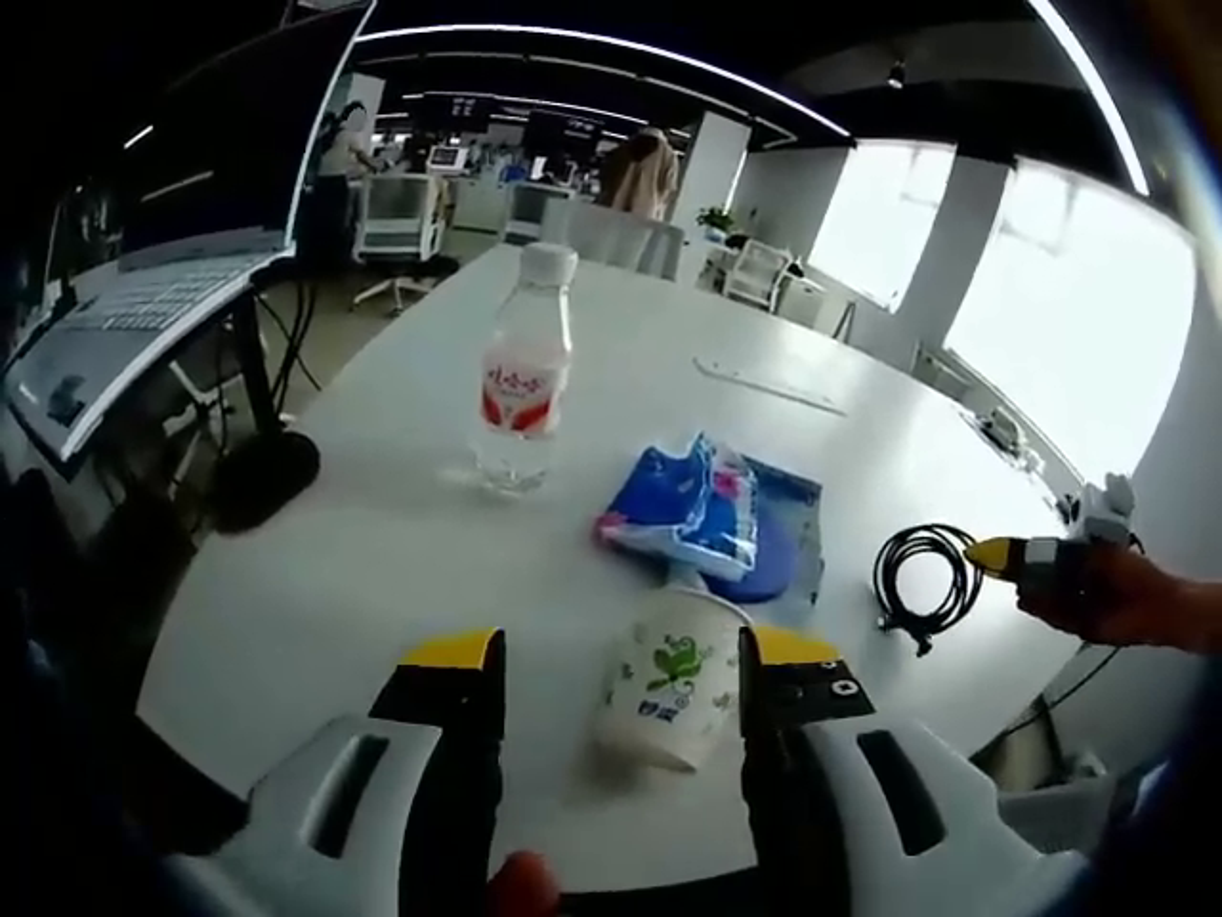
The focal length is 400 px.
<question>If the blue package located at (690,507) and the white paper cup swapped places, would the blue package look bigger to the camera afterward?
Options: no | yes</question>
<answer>yes</answer>
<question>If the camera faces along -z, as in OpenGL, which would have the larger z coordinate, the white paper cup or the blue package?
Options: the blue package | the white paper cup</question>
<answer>the white paper cup</answer>
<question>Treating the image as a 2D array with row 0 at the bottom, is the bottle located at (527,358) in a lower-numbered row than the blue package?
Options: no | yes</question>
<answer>no</answer>
